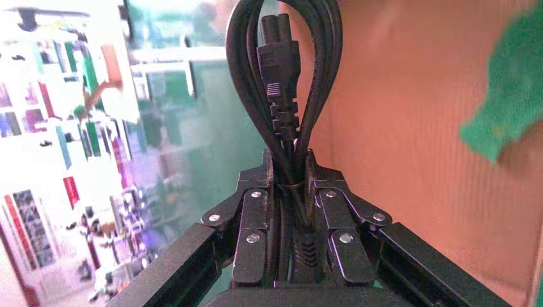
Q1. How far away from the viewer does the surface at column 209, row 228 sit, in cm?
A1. 10.1 centimetres

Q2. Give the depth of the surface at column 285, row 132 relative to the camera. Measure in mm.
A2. 141 millimetres

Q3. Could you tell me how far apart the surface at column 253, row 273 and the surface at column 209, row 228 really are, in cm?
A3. 2.8 centimetres

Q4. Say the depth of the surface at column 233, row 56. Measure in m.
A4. 0.127 metres

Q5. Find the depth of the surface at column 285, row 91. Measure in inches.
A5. 5.3 inches

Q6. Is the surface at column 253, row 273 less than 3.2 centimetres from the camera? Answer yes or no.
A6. No

